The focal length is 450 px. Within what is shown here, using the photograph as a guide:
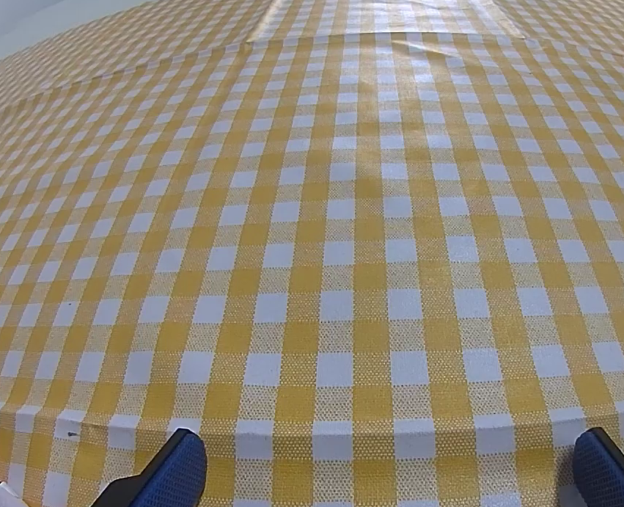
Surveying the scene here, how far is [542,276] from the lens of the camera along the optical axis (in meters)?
0.15

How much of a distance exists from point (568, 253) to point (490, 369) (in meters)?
0.06

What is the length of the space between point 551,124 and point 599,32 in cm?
21.7

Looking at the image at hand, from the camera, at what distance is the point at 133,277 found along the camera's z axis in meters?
0.17

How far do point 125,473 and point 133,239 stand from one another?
0.10m

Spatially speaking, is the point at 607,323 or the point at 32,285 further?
the point at 32,285

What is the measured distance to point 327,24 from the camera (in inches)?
13.25

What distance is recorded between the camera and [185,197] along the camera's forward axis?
0.653ft

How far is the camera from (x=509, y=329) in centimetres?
13.3

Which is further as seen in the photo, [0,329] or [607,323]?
[0,329]

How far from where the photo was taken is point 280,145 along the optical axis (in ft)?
0.71

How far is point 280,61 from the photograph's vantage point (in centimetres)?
29.2

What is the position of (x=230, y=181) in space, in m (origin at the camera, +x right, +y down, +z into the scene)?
(-0.037, -0.033, 0.202)

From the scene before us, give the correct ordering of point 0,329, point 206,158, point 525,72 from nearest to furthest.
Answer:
point 0,329 → point 206,158 → point 525,72

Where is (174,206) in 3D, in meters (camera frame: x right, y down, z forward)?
(-0.062, -0.022, 0.196)

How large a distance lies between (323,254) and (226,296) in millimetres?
38

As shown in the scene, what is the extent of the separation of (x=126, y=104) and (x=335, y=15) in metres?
0.19

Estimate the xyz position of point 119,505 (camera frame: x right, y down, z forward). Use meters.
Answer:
(-0.041, 0.049, 0.076)

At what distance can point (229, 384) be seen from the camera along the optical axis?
0.434 ft

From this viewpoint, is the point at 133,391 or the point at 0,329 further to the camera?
the point at 0,329

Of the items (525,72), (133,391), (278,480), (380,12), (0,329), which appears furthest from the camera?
(380,12)

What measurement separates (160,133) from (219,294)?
0.446 feet

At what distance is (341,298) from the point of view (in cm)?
14.9
